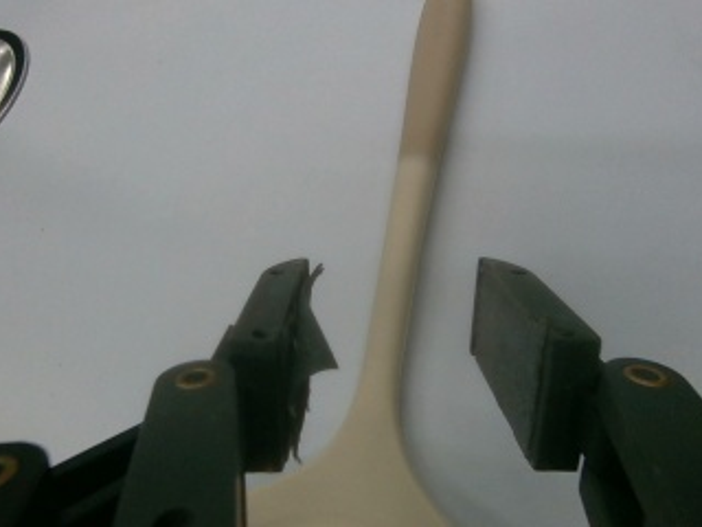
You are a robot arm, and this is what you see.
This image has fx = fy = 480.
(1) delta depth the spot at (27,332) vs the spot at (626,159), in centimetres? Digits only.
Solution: 4.7
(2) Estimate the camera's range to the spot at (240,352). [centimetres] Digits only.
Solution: 7.5
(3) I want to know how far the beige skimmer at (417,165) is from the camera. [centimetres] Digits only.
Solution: 19.5
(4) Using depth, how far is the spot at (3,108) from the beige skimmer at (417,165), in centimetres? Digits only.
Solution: 29.2
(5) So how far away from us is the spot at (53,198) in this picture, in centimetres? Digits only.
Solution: 26.5
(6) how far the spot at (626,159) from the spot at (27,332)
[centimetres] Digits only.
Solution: 27.4
